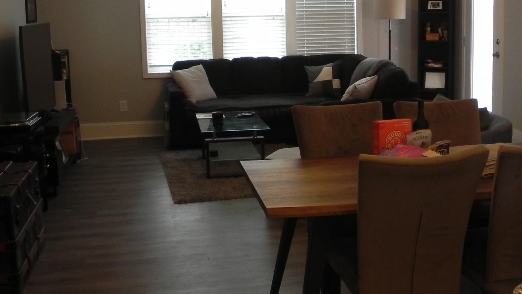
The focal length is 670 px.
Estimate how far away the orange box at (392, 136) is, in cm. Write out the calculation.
Edge pixels: (373, 130), (411, 130)
Real span ≈ 19.2 cm
Apparent span = 411 - 373 = 38 px
Distance from the camera = focal length · real span / apparent span = 670 · 19.2 / 38 = 338.5 cm
